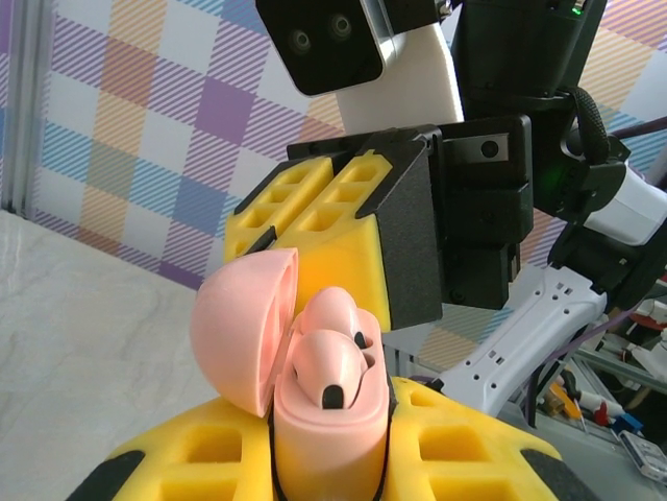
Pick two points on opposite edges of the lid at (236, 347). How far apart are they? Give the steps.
True size: about 2.8 cm
Edges: (228, 400), (252, 254)
Size in pixels = sqrt((252 - 228)^2 + (400 - 254)^2) = 148 px
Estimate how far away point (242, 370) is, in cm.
6.5
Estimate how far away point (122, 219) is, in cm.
77.8
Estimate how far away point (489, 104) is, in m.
0.196
